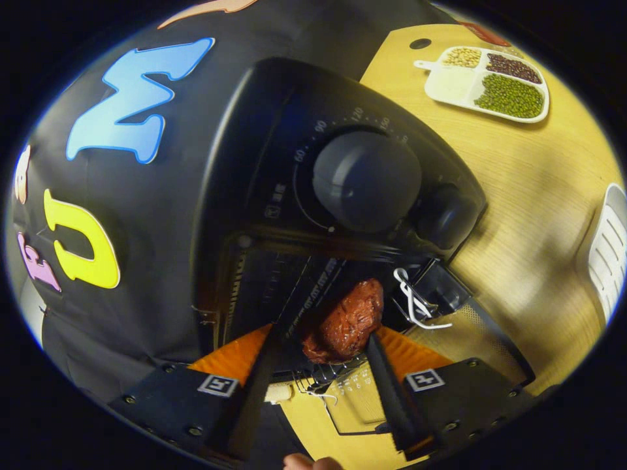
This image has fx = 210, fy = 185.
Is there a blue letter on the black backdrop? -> Yes, there's a blue letter on the black backdrop.
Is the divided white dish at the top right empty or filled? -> Filled with beans and grains
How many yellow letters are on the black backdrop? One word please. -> One
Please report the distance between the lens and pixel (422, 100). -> Measured from the camera, pixel (422, 100) is 18.7 cm away.
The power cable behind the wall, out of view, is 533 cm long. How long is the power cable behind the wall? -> The power cable behind the wall is 533 cm long.
